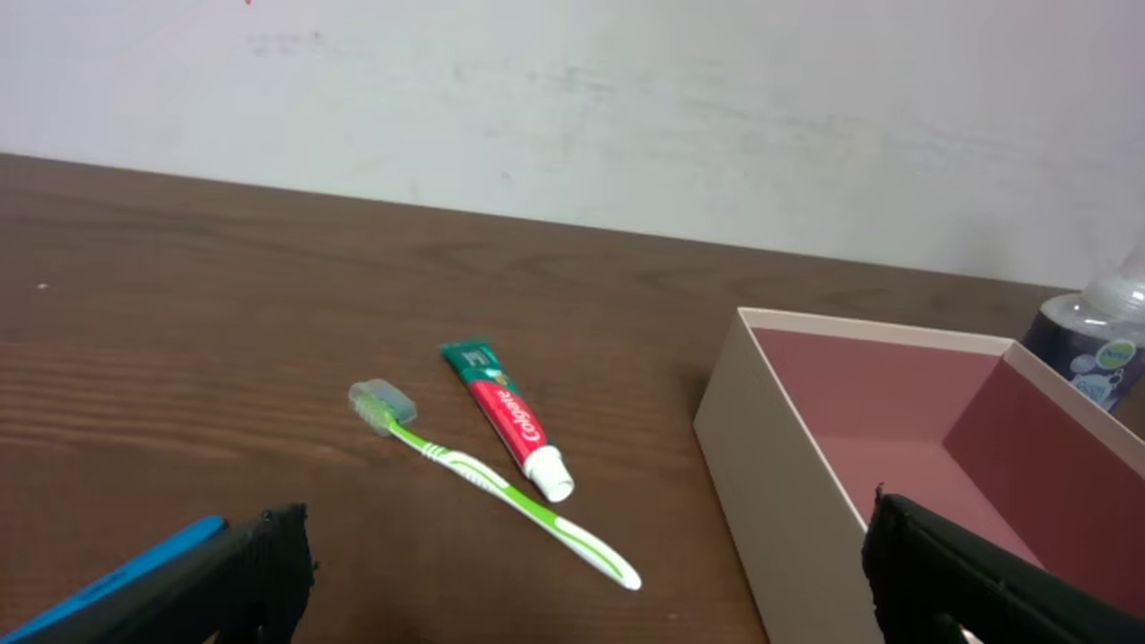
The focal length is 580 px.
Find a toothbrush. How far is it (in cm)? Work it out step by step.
Location: (380, 403)
Edges: (354, 386), (625, 588)
Span in the image = √((625 − 354)² + (588 − 386)²) = 338 px
Physical span ≈ 18.6 cm
Depth = focal length × physical span ÷ span in the image = 580 × 18.6 ÷ 338 = 31.9 cm
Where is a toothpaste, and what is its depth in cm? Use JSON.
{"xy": [471, 358], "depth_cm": 37.6}
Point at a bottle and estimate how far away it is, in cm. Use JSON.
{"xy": [1086, 331], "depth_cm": 39.0}
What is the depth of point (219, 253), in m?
0.451
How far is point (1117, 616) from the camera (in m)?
0.058
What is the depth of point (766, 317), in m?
0.331
